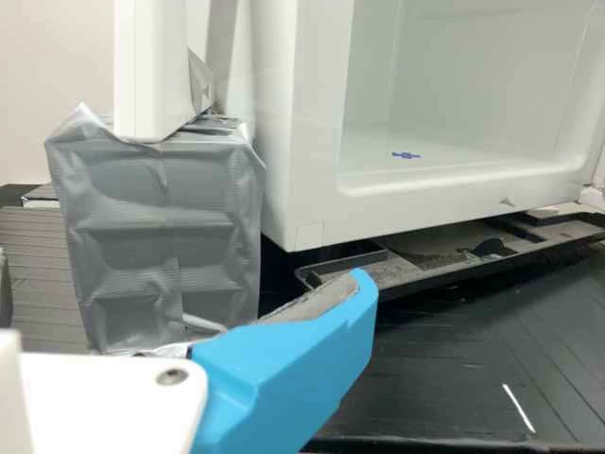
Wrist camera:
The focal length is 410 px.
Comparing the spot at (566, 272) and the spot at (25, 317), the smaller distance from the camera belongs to the spot at (25, 317).
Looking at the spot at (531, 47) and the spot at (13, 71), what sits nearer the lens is the spot at (531, 47).
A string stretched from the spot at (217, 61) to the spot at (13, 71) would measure 28 inches.
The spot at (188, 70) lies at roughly 8 inches from the camera.
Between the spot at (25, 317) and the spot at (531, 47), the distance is 18 inches.
